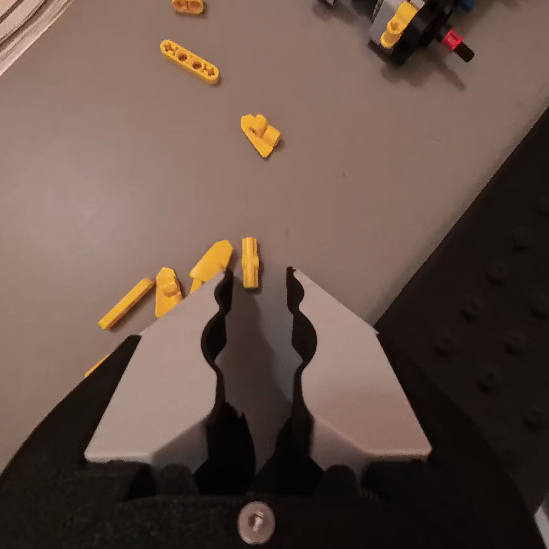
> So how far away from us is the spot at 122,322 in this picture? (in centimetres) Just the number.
14.8
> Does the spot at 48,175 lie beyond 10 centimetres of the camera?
Yes.
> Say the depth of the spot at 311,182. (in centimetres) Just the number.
17.1
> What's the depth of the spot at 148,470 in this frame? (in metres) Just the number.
0.058
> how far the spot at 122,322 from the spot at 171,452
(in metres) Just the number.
0.103
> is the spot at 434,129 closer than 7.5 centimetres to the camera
No.
